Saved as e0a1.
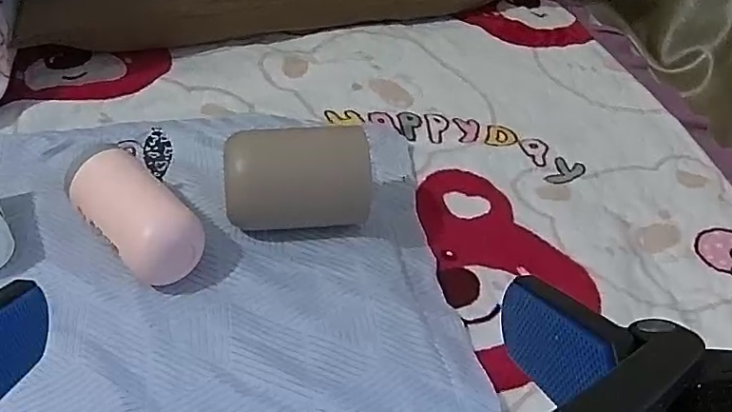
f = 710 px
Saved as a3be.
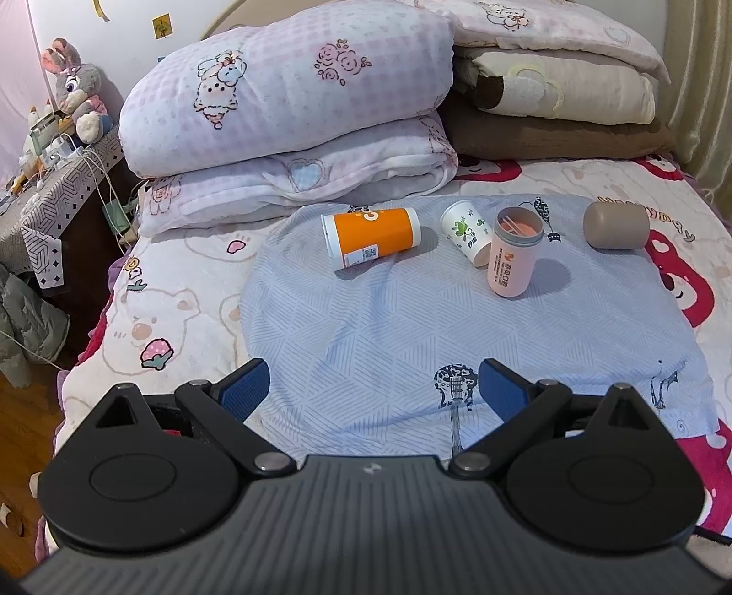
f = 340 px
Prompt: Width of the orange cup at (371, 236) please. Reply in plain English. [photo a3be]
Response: 0.069m

